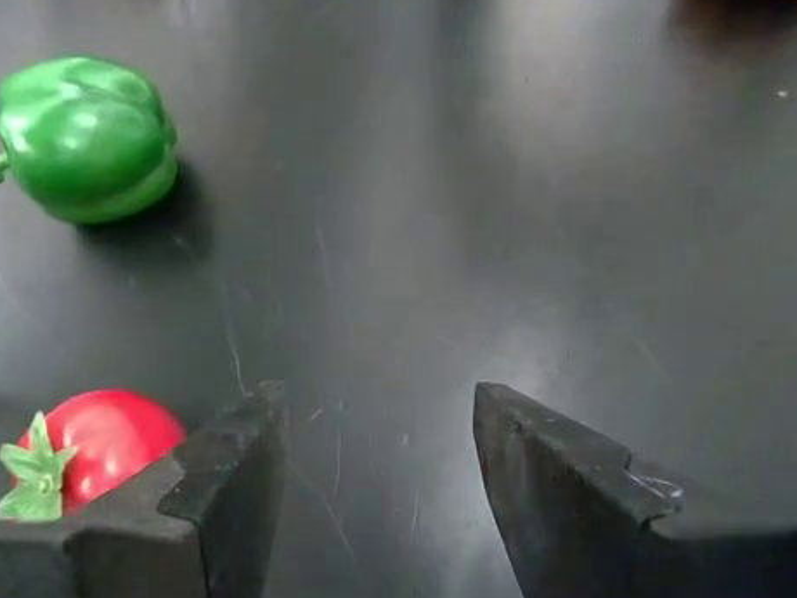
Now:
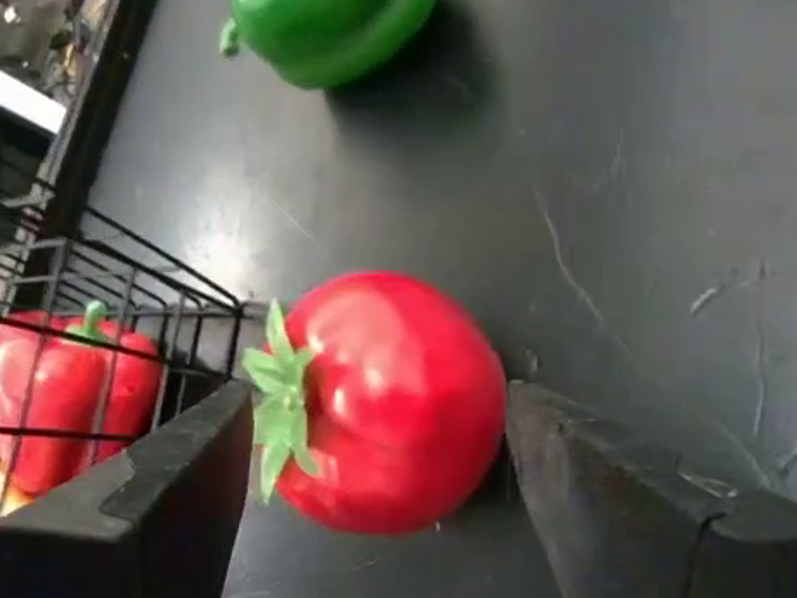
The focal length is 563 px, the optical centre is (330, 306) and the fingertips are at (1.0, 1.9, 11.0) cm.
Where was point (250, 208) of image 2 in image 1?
out of view
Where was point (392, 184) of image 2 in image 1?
[119, 305]
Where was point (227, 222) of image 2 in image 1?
out of view
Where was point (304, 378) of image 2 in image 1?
[63, 471]
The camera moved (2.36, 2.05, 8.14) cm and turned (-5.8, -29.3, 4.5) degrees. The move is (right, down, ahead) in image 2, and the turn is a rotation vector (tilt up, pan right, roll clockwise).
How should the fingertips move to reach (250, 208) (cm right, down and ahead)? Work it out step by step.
Same point in image 1: out of view, so can't triangulate
Depth by eye: about 26.1 cm
Right of the camera = (x - centre x) * depth / focal length = (250 - 330) * 26.1 / 563 = -3.7 cm
Down from the camera = (y - centre y) * depth / focal length = (208 - 306) * 26.1 / 563 = -4.5 cm
Offset = (right, down, depth) - fingertips = (-3.7, -4.5, 26.1) - (1.0, 1.9, 11.0) = (-4.7, -6.4, 15.1) cm
Would the fingertips close on that exact spot? no
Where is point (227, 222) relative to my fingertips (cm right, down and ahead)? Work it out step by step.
Same point in image 1: out of view, so can't triangulate
Depth by eye: about 26.9 cm
Right of the camera = (x - centre x) * depth / focal length = (227 - 330) * 26.9 / 563 = -4.9 cm
Down from the camera = (y - centre y) * depth / focal length = (222 - 306) * 26.9 / 563 = -4.0 cm
Offset = (right, down, depth) - fingertips = (-4.9, -4.0, 26.9) - (1.0, 1.9, 11.0) = (-5.9, -5.9, 15.9) cm
Would the fingertips close on that exact spot? no
